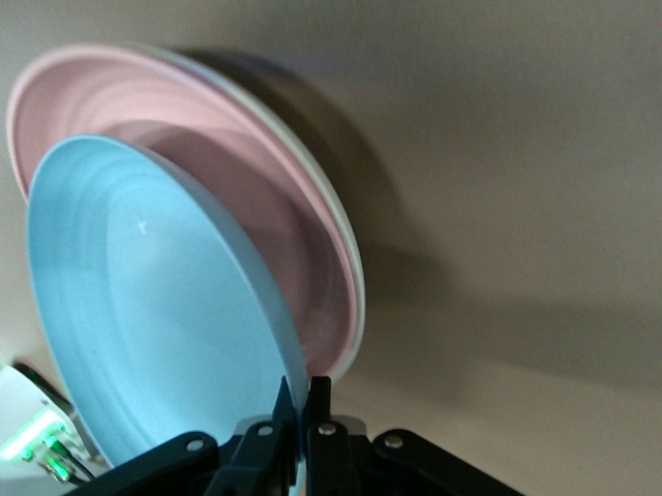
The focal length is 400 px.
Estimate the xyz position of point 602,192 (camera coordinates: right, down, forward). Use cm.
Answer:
(9.3, -2.0, 13.7)

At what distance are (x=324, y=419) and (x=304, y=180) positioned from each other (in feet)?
0.300

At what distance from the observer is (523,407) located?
20.1 cm

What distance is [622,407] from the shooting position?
175 mm

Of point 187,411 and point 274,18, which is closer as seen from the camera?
point 274,18

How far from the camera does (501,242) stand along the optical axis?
0.163 meters

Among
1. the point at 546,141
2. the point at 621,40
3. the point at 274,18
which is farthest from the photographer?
the point at 274,18

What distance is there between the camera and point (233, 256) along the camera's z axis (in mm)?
131

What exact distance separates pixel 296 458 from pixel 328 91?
0.138 m

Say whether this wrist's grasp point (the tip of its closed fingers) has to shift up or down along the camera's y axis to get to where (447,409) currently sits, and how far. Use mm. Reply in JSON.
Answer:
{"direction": "down", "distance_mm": 32}

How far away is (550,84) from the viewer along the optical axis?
128mm

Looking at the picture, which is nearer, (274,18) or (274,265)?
(274,18)

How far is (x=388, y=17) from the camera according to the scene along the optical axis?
14.1 cm

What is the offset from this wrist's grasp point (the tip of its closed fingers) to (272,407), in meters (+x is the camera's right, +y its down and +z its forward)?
(-0.019, 0.018, 0.032)

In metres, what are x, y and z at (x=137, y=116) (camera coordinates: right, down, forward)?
(-0.097, -0.066, 0.196)

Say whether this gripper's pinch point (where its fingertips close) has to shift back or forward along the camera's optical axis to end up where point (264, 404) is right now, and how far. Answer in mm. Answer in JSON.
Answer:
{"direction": "forward", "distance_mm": 35}

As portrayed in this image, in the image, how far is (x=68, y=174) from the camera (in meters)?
0.182

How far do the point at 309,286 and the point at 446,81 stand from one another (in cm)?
11.2

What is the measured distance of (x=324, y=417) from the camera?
127 mm

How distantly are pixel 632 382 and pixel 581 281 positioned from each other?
5.3cm

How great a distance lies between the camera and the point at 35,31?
23.0 centimetres

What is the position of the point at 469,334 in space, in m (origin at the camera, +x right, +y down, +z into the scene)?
(0.066, 0.041, 0.194)

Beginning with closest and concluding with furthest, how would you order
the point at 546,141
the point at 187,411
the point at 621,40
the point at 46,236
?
1. the point at 621,40
2. the point at 546,141
3. the point at 46,236
4. the point at 187,411

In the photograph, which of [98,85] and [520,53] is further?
[98,85]

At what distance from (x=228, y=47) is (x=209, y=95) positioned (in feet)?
0.086

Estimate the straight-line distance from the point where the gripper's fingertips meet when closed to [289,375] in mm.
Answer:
35

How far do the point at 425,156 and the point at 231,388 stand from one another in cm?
15.1
